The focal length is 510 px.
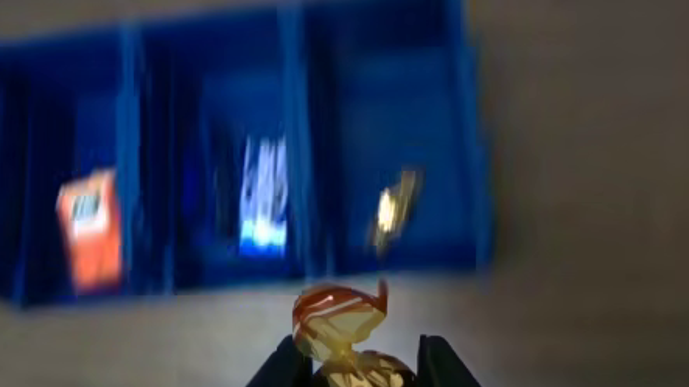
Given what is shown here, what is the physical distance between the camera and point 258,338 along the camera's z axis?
345 mm

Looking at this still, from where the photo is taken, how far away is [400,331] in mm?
330

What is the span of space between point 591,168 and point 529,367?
134 millimetres

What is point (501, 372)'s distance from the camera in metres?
0.31

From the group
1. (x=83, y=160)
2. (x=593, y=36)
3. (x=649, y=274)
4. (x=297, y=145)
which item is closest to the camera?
(x=297, y=145)

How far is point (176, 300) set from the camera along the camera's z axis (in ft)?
1.18

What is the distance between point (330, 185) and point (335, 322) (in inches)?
9.12

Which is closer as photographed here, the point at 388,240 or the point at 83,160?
the point at 388,240

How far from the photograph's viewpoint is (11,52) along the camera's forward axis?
0.32m

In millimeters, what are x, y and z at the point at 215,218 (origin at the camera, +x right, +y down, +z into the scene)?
(-85, 16, 342)

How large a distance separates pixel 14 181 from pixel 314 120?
190mm

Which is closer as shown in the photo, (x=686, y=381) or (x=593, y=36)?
(x=686, y=381)

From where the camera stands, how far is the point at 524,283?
1.053 feet

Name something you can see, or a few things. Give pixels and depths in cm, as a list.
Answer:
- gold-wrapped candy (341, 317): 8.9 cm

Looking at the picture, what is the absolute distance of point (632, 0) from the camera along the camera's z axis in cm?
33.9

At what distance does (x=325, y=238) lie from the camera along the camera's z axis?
0.30 meters

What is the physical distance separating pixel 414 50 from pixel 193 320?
0.792 ft

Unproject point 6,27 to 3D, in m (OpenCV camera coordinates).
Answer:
(-0.274, -0.136, 0.424)
